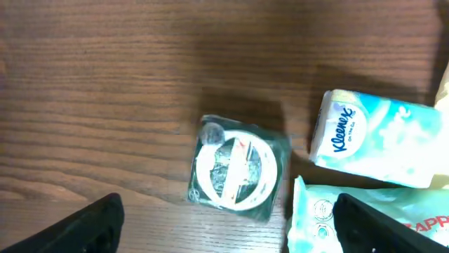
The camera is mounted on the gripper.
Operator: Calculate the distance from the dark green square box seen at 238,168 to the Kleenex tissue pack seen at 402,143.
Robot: 10.6 cm
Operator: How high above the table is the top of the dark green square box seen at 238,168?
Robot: 2.6 cm
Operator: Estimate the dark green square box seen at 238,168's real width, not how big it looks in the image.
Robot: 6.3 cm
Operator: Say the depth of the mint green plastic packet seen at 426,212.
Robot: 13.8 cm
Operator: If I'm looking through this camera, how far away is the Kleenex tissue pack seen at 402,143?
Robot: 14.3 cm
